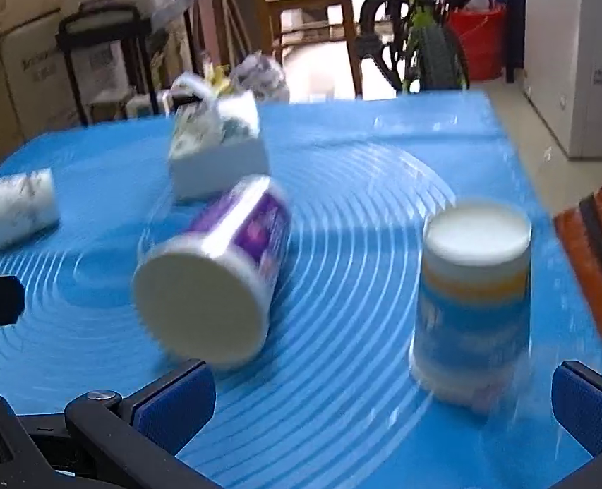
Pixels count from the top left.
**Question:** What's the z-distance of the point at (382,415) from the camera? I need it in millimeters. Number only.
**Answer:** 256

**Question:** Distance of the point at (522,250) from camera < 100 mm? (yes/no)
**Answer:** No

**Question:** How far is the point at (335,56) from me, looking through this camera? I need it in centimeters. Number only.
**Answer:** 225.7

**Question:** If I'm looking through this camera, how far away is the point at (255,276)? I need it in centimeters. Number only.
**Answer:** 27.6

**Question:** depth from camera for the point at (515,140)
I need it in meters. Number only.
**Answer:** 1.518

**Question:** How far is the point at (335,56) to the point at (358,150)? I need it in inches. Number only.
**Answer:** 74.4

